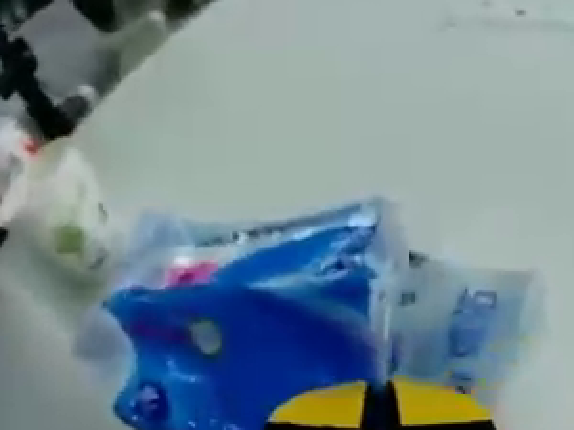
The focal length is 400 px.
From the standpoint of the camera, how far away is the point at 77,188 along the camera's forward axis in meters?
0.228

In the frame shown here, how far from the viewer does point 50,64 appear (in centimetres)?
137.3

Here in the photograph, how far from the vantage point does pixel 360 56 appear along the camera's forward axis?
0.315 m

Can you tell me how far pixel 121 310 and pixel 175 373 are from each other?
35mm

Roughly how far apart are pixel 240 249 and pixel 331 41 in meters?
0.240

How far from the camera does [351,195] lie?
21.9 cm

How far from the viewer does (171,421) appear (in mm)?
153

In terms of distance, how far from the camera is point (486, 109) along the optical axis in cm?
22.0

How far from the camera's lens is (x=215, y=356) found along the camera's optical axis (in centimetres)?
15.9

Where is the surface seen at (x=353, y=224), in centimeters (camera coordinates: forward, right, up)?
(16.3, 2.7, -0.4)

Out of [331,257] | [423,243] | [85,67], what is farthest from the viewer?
[85,67]

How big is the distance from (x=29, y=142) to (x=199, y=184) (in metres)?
0.148

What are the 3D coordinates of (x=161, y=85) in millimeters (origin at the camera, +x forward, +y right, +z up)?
(454, -155, 151)

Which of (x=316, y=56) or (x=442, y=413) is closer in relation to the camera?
(x=442, y=413)

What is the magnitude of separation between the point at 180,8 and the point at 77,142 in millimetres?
3906

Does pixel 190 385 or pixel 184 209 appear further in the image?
pixel 184 209

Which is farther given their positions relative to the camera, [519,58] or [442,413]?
[519,58]

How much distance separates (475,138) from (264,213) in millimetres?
129

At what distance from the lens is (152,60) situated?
0.541 metres

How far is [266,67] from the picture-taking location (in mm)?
365

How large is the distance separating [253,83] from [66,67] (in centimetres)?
145.0

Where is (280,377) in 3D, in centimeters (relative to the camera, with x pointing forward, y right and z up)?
(14.1, -0.4, -5.9)

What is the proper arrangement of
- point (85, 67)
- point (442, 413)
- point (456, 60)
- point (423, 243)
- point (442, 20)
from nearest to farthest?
point (442, 413)
point (423, 243)
point (456, 60)
point (442, 20)
point (85, 67)
